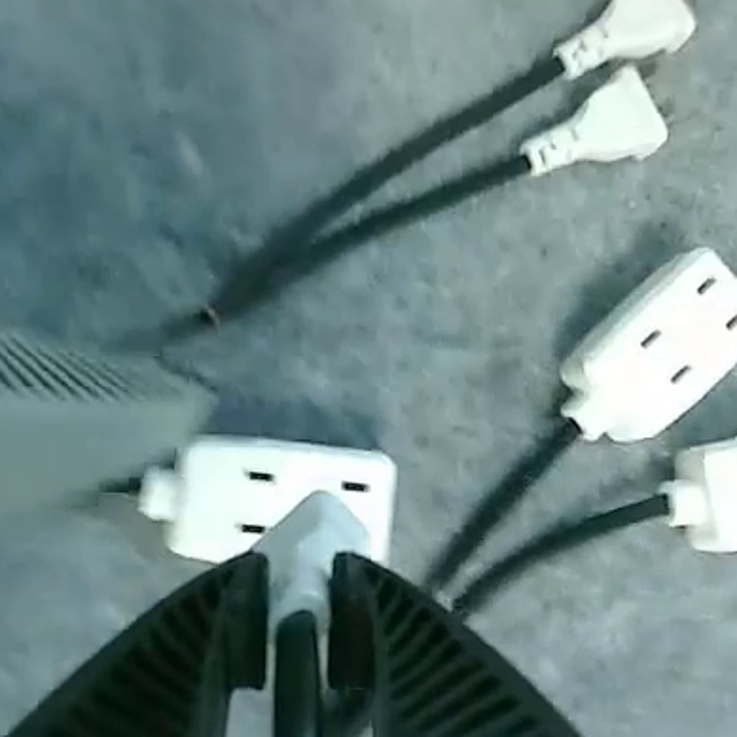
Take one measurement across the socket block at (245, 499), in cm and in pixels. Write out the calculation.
True size ≈ 6.1 cm
Edge pixels: (137, 499), (395, 499)
Size in the image = 395 − 137 = 258 px
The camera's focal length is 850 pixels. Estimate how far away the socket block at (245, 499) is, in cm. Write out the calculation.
Distance = focal length × true size / size in the image = 850 × 6.1 / 258 = 20.1 cm
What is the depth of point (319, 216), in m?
0.228
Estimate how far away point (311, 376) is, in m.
0.223
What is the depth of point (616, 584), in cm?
23.2
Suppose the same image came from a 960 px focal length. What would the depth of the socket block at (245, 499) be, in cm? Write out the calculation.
Distance = focal length × true size / size in the image = 960 × 6.1 / 258 = 22.7 cm
